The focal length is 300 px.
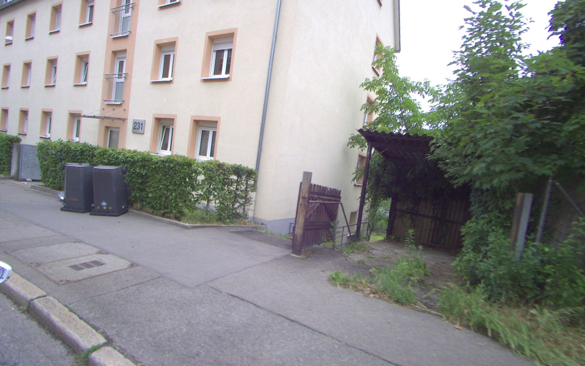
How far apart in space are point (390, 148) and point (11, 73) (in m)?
23.1

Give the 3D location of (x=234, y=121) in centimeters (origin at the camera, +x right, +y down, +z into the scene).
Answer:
(-181, -204, 913)

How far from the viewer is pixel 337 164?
11.9 metres

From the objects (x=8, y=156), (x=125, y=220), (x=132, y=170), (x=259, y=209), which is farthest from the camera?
(x=8, y=156)

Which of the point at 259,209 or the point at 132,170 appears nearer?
the point at 132,170

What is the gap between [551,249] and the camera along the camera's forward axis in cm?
320

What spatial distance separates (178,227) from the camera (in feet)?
19.9

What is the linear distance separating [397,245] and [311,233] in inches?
164

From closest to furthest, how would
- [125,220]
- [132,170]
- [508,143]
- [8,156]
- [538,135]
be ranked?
[538,135]
[508,143]
[125,220]
[132,170]
[8,156]

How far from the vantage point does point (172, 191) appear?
6.31 meters

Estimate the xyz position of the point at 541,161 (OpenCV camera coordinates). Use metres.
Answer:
(2.98, -0.34, 3.62)

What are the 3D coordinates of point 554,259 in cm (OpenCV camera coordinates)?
(282, 71, 325)

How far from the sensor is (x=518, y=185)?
158 inches

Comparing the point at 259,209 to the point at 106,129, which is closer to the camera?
the point at 259,209

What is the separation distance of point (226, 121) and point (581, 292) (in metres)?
8.55

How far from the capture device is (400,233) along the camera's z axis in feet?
35.6

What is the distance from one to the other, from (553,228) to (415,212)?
22.0 feet

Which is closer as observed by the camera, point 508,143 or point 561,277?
point 561,277

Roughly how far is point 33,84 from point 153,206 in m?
16.1

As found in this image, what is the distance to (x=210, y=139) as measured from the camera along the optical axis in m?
10.0

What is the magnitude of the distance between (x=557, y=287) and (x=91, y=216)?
25.6ft

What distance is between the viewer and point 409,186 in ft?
31.6

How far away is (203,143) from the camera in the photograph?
10529mm
